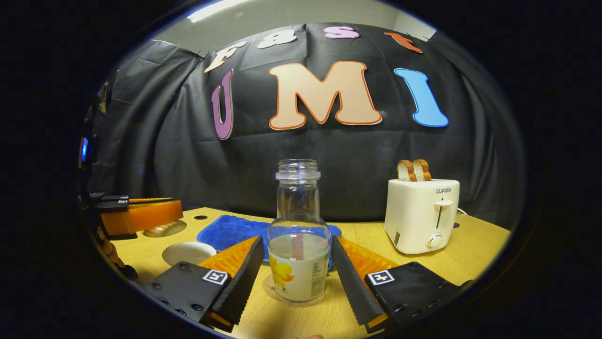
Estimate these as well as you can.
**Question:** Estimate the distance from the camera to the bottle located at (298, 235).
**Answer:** Roughly 11.5 centimetres

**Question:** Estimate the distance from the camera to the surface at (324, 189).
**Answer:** Roughly 47.4 centimetres

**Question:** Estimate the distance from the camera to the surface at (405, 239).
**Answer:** Roughly 21.3 centimetres

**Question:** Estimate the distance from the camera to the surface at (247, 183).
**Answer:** Roughly 54.4 centimetres

